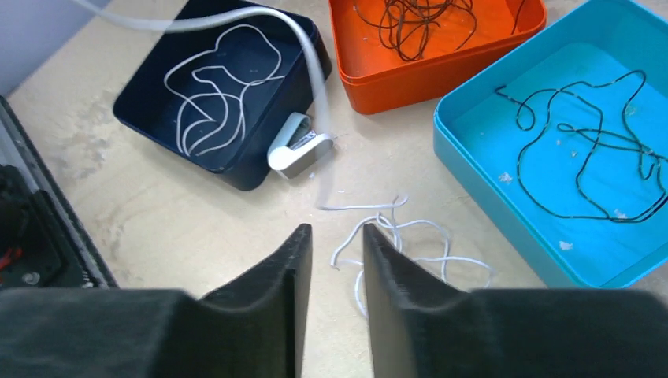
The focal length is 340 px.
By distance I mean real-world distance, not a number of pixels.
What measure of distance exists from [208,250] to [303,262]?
28.3 cm

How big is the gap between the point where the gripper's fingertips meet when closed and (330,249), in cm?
17.9

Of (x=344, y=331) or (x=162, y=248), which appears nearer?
(x=344, y=331)

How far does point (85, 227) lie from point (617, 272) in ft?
1.77

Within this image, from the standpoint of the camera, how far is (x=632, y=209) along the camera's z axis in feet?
0.89

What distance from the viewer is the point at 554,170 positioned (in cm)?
29.6

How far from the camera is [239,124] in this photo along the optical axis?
39.3 centimetres

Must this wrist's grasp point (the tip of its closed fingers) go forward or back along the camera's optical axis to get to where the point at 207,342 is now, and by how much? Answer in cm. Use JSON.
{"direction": "back", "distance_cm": 10.8}

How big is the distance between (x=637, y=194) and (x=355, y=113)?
25.8 centimetres

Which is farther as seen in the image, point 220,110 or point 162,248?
point 220,110

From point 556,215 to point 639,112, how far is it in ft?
0.41

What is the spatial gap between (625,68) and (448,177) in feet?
0.62

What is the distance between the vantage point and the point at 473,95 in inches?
12.16

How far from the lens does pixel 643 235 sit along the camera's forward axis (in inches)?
10.43

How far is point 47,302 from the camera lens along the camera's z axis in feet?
0.11

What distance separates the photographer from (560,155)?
299mm

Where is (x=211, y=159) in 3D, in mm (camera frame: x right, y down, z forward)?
(-146, -40, 387)

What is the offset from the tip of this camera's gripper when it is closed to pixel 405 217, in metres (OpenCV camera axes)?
(0.062, 0.006, 0.168)

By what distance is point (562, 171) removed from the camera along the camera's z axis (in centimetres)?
29.4

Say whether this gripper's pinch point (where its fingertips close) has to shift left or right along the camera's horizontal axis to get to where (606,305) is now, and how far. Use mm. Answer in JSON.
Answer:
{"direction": "right", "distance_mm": 28}

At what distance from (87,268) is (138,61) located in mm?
288

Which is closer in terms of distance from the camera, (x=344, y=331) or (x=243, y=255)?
(x=344, y=331)

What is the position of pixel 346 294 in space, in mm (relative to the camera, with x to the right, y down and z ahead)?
(5, 90, 308)

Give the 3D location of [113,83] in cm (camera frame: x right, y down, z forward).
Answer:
(-31.9, -15.7, 47.6)

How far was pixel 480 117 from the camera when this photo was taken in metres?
0.33

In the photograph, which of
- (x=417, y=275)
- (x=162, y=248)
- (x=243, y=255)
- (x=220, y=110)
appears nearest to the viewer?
(x=417, y=275)

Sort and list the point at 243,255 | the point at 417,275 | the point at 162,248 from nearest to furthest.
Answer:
the point at 417,275 < the point at 243,255 < the point at 162,248
